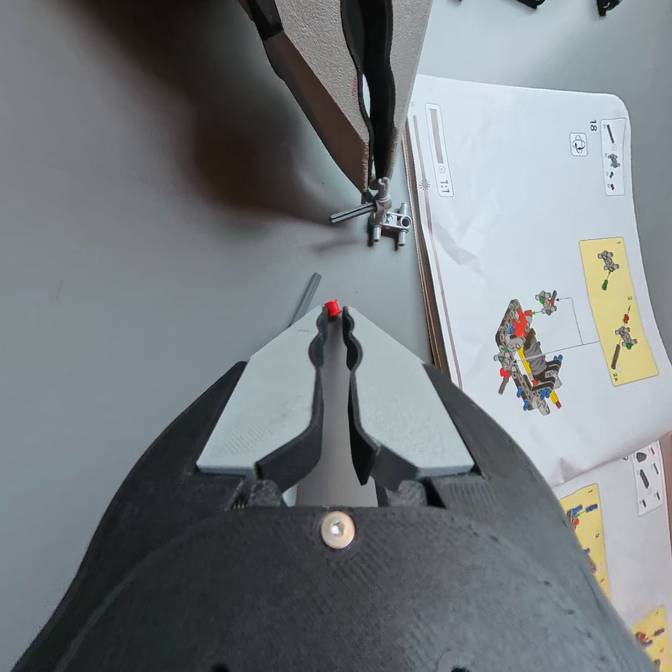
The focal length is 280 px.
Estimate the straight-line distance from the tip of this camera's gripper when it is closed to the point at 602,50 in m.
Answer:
0.29

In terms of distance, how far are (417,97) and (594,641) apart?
22.3 centimetres

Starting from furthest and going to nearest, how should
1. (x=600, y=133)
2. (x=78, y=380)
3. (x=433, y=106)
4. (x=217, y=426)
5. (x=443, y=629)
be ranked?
(x=600, y=133)
(x=433, y=106)
(x=78, y=380)
(x=217, y=426)
(x=443, y=629)

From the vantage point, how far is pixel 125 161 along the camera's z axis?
0.419 feet

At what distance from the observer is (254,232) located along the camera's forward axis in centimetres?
14.3

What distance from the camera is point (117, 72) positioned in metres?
0.13

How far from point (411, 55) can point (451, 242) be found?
0.09 metres

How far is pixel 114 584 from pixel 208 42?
8.11 inches

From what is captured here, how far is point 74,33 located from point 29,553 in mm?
223

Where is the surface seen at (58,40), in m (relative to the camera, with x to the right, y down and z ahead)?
(-0.118, -0.126, 0.120)

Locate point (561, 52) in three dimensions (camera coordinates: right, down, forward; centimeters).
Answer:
(15.9, -20.0, 19.9)

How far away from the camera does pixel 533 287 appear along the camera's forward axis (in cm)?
18.8

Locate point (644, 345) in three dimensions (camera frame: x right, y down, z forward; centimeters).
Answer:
(23.1, 0.7, 21.1)

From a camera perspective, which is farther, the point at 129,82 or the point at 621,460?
the point at 621,460

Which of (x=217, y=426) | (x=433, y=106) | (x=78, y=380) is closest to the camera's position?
(x=217, y=426)

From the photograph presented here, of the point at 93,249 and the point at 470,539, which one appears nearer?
the point at 470,539

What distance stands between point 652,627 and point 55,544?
411 mm

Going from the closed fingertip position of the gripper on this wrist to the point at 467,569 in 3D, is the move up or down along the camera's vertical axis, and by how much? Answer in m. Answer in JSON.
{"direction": "down", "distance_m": 0.052}

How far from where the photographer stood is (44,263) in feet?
0.39

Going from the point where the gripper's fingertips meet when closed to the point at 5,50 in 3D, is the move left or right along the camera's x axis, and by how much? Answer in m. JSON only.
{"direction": "left", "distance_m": 0.135}

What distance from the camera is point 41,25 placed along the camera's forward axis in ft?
0.39

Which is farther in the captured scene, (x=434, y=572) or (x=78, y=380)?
(x=78, y=380)

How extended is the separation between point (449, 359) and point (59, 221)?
19.9cm

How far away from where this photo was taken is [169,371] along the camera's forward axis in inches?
5.24

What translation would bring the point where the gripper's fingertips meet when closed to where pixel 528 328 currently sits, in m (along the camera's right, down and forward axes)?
(0.126, 0.009, 0.032)

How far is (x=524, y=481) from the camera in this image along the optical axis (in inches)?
2.42

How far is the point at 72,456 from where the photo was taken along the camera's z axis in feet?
0.40
